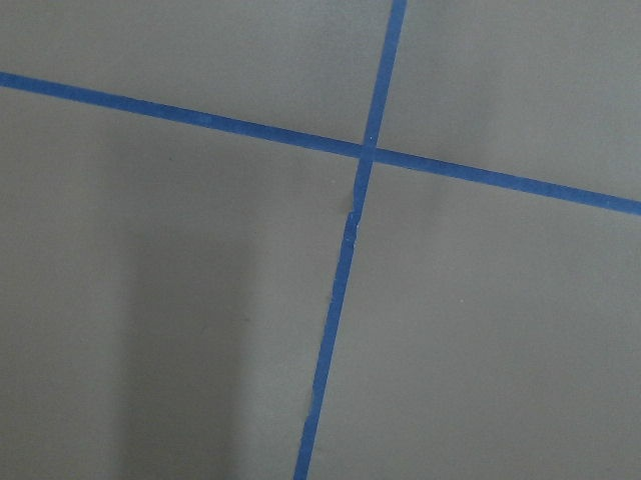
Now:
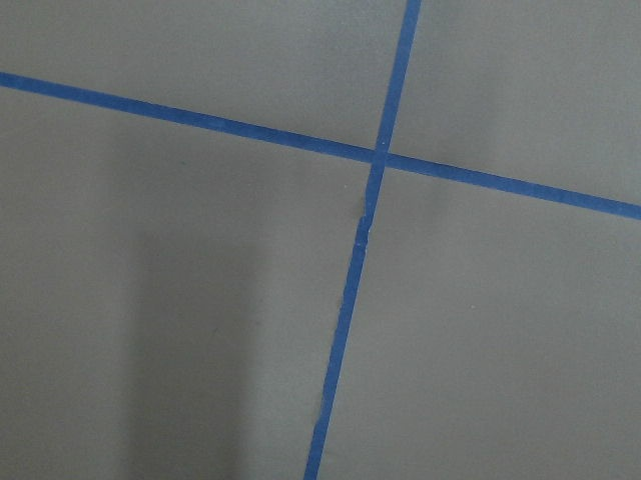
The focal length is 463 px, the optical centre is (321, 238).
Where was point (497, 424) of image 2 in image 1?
[487, 419]
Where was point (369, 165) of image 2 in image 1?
[357, 160]
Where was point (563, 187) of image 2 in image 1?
[551, 181]
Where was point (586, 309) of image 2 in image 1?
[575, 303]
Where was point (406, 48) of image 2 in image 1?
[393, 42]
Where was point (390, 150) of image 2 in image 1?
[378, 145]
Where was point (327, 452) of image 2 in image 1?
[317, 448]
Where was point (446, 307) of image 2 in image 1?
[435, 302]
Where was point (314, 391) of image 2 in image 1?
[304, 387]
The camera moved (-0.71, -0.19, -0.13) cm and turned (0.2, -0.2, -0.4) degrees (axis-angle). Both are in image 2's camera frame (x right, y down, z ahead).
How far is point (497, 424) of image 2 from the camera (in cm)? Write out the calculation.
In image 1: (487, 419)
Lens distortion: small
With the camera's turn undone = (487, 419) rotated by (-0.2, 0.2, 0.4) degrees = (488, 422)
Shift in x = 488 - 497 = -9 px, too small to triangulate
Depth by eye ≈ 35.4 cm
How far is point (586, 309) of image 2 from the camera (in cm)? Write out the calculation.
In image 1: (575, 303)
Lens distortion: small
With the camera's turn undone = (575, 303) rotated by (-0.2, 0.2, 0.4) degrees = (577, 307)
Shift in x = 577 - 586 = -9 px, too small to triangulate
Depth by eye ≈ 34.9 cm
